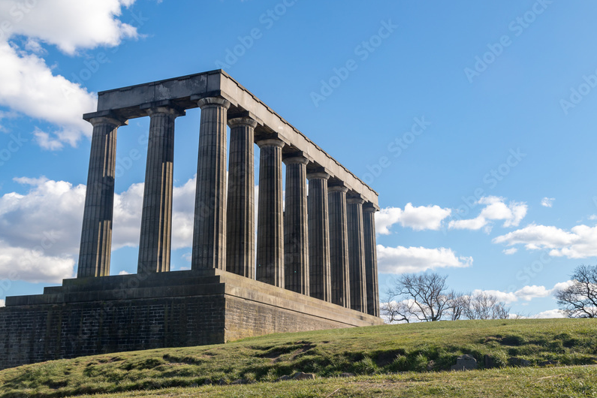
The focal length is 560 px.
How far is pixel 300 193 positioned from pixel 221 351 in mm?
24605

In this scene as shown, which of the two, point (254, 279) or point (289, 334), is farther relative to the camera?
point (254, 279)

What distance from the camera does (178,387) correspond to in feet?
60.8

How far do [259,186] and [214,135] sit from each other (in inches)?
341

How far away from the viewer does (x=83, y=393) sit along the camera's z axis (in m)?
20.1

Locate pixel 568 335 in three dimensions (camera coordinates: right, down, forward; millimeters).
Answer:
(8967, 4530, 18765)

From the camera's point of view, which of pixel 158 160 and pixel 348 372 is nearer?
pixel 348 372

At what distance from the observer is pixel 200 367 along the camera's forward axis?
20385 millimetres

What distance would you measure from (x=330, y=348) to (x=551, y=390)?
32.0ft

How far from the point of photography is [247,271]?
119ft

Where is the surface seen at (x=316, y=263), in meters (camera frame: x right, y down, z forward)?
(1.57, 5.59, 49.18)

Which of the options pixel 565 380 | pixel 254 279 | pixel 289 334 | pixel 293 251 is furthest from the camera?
pixel 293 251

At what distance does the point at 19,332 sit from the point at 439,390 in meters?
28.1

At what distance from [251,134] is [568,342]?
26.5 metres

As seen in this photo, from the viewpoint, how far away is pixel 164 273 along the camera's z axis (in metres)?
32.7

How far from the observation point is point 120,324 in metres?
31.2

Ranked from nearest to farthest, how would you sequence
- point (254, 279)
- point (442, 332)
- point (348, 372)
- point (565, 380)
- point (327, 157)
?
point (565, 380)
point (348, 372)
point (442, 332)
point (254, 279)
point (327, 157)

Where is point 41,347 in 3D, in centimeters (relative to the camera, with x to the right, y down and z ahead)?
(-1454, 838, 3212)

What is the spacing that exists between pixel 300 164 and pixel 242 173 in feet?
33.6

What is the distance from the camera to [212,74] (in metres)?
36.4

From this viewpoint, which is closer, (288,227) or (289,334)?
(289,334)

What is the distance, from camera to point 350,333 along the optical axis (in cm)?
2606

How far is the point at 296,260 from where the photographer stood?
44229 millimetres
